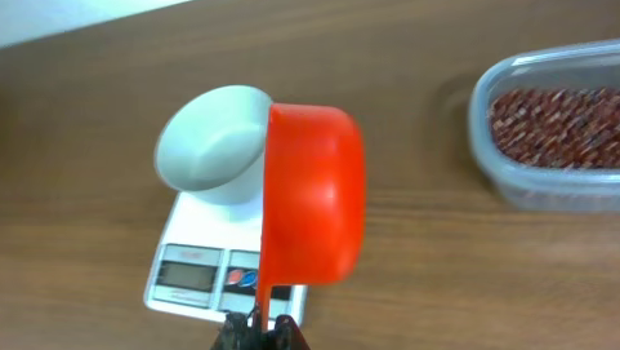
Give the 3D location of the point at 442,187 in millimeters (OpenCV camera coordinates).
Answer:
(115, 11, 380)

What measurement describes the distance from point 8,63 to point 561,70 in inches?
36.63

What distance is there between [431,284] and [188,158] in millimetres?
251

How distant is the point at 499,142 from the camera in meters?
0.330

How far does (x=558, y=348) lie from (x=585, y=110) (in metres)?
0.171

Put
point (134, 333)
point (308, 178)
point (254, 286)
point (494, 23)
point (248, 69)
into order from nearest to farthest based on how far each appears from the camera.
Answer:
point (308, 178), point (254, 286), point (134, 333), point (494, 23), point (248, 69)

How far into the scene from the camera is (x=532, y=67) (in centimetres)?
34.0

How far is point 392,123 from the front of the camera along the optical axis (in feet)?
1.427

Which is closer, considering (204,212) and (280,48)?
(204,212)

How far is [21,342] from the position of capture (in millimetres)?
410

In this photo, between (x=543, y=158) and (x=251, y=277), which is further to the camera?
(x=251, y=277)

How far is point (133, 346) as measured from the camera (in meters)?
0.374

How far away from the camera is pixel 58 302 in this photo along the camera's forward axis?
42.5 centimetres

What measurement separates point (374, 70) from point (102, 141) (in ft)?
1.230

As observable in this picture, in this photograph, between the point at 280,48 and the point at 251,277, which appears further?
the point at 280,48

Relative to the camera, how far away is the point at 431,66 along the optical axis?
462mm

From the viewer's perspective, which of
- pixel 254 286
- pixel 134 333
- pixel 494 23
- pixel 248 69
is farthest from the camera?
pixel 248 69

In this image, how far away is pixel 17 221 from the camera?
0.517 metres

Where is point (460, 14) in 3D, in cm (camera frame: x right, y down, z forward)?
(16.8, -18.0, 49.3)

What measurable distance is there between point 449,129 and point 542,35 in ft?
0.471

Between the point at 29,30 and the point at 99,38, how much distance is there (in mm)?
210

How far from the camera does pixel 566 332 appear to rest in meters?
0.297

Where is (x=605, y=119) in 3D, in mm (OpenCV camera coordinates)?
(210, -39, 321)
